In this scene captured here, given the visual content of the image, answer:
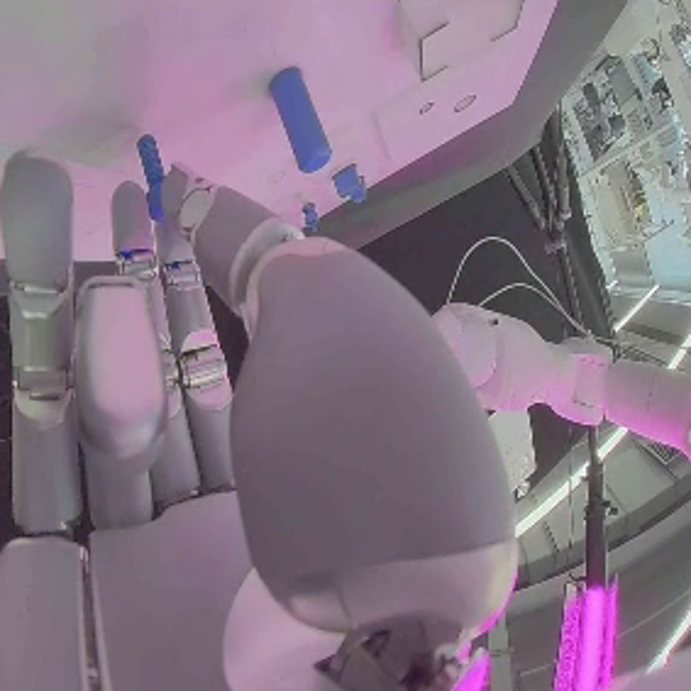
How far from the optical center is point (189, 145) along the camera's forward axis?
0.156 metres

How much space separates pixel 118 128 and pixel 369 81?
0.498ft

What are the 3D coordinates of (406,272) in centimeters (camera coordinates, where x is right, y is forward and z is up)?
(16.2, 85.9, 14.9)

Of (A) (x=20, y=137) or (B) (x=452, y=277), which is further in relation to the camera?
(B) (x=452, y=277)

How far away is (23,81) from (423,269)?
0.852 metres

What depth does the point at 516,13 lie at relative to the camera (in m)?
0.137

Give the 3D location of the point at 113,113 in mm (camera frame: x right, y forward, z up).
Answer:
(-99, 104, 82)

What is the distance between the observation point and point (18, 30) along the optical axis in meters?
0.046

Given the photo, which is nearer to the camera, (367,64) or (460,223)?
(367,64)

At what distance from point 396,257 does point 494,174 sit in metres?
0.302

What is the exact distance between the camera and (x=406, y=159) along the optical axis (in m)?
0.351

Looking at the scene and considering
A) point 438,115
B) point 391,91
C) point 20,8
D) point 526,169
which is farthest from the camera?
point 526,169

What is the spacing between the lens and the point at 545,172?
0.724 meters

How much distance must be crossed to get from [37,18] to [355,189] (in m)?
0.265

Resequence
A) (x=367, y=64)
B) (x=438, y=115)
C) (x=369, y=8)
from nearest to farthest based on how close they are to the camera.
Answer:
(x=369, y=8) → (x=367, y=64) → (x=438, y=115)

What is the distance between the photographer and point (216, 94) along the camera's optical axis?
0.132 metres

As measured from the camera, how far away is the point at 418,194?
56.8cm

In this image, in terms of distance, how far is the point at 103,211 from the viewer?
16.2 cm

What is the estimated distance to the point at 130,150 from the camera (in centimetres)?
13.1

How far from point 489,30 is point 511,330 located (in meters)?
0.354

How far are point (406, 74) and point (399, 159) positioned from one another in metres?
0.152

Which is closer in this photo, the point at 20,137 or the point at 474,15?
the point at 20,137

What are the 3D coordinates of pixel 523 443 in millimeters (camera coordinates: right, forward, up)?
(725, 1255, -320)
